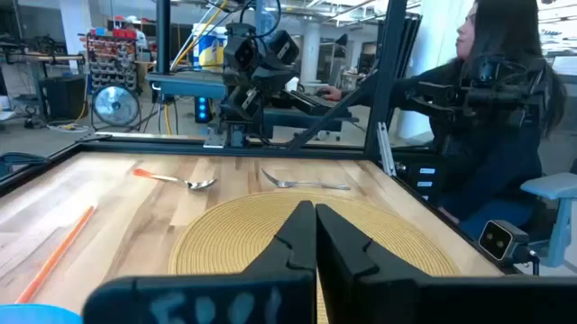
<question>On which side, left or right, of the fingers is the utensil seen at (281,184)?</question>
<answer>Looks like left.</answer>
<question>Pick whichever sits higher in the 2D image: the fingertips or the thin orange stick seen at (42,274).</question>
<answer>In the 2D image, the fingertips appear higher than the thin orange stick seen at (42,274).</answer>
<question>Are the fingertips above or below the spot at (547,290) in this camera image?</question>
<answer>The fingertips appear above the spot at (547,290) in the camera image.</answer>
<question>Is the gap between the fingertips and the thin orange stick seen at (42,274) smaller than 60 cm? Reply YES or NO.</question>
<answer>YES</answer>
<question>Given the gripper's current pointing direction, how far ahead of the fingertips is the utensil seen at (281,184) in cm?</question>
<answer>Close to 31.3 cm.</answer>
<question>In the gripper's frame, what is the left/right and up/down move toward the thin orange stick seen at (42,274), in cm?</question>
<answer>It's 23.1 cm left and 12.4 cm down.</answer>
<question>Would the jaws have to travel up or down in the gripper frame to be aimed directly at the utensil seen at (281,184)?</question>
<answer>It's down.</answer>
